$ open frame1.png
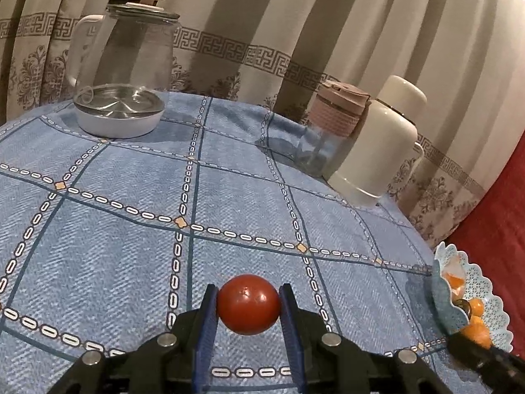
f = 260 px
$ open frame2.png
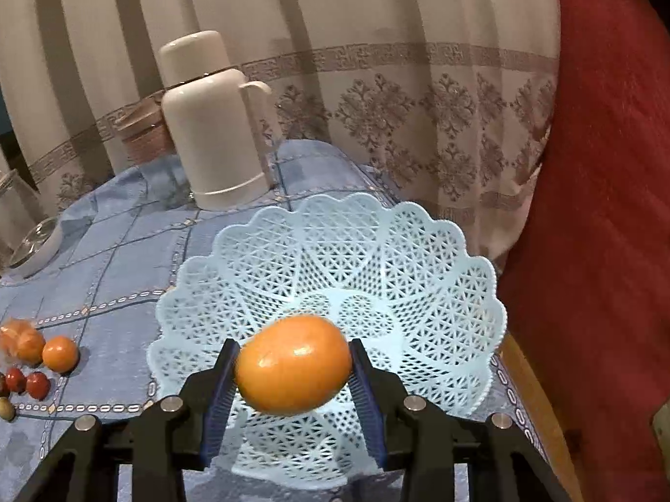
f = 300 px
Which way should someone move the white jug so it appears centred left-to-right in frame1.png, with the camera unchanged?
Left
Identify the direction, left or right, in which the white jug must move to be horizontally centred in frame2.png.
Right
